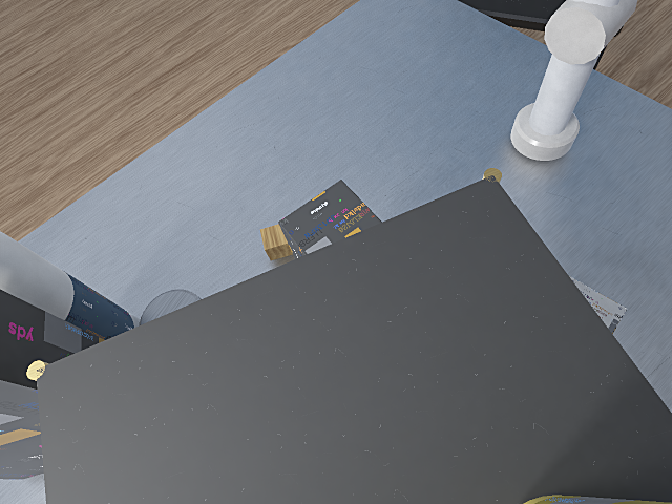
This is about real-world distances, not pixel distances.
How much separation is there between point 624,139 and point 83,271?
78.2 cm

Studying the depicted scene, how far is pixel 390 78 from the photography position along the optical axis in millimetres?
737

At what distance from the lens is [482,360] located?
0.731 ft

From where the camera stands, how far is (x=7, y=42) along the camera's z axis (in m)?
1.970

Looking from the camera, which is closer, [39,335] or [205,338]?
[205,338]

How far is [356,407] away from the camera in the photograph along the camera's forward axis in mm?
220

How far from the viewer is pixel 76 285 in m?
0.455

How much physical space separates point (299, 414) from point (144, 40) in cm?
204.2

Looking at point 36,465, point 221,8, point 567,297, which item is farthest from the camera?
point 221,8

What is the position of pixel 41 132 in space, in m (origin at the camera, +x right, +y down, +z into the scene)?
(-1.097, -0.444, 1.681)

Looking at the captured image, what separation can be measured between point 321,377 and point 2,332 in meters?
0.212

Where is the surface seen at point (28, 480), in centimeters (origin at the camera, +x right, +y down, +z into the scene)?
(-35.3, 26.3, 51.9)

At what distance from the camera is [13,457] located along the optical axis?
428mm

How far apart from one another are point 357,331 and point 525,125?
501 mm

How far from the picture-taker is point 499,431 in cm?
20.8

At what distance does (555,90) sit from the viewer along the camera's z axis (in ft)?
1.778

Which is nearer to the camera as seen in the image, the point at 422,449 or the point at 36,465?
the point at 422,449

